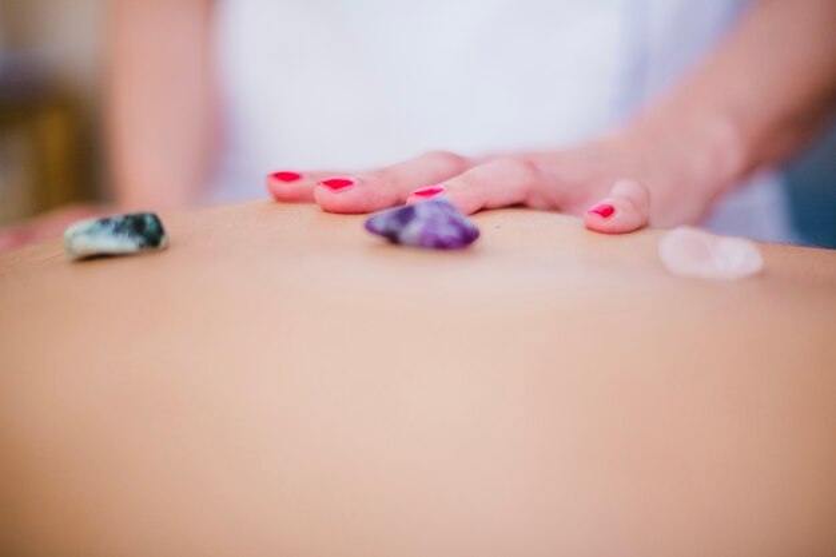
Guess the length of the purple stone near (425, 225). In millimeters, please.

Roughly 30 millimetres.

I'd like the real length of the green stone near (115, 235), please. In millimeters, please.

Roughly 27 millimetres.

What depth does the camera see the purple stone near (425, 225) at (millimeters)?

Roughly 324 millimetres.

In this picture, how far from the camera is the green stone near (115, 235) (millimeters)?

Roughly 324 millimetres.

